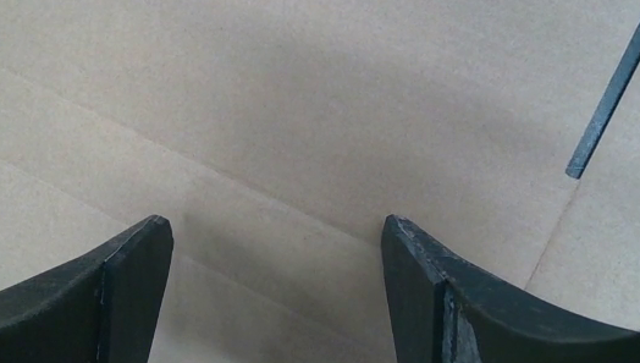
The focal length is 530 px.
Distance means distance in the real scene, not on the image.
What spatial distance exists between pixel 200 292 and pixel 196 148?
0.150 ft

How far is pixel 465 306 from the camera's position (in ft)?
0.273

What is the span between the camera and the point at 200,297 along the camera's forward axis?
16.8cm

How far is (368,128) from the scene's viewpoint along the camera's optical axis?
155mm

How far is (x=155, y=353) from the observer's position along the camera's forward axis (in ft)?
0.564

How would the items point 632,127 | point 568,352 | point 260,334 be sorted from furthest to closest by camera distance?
point 260,334
point 632,127
point 568,352

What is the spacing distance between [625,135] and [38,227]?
0.183 meters

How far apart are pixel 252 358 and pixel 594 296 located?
0.101 metres

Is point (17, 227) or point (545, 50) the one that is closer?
point (545, 50)

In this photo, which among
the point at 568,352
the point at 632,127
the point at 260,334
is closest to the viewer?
the point at 568,352

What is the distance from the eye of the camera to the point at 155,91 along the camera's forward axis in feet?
0.542

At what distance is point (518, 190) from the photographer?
0.149 metres

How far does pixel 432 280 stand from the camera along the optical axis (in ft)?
0.321

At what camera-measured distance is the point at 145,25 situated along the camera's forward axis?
0.164 metres

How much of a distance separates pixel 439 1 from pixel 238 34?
0.059 meters

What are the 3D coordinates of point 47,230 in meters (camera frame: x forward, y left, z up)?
(0.176, 0.093, -0.017)

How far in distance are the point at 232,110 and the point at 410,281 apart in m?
0.078

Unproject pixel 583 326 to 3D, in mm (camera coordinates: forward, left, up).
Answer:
(71, -34, -19)

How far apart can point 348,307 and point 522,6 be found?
9.8 centimetres

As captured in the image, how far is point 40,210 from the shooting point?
0.176m

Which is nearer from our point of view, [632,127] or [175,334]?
[632,127]

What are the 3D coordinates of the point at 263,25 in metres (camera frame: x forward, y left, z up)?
(0.158, 0.017, 0.047)

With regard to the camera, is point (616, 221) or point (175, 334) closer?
point (616, 221)
